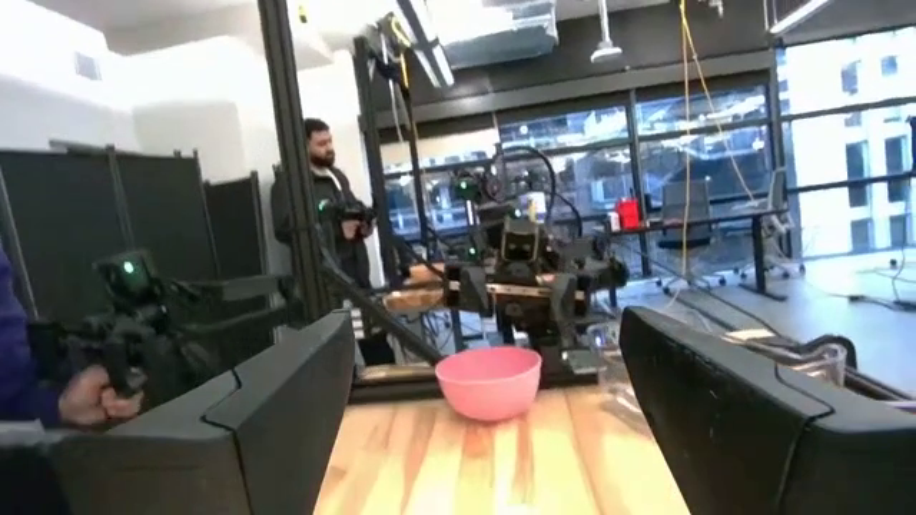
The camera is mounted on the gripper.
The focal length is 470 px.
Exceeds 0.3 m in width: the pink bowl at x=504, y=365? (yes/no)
no

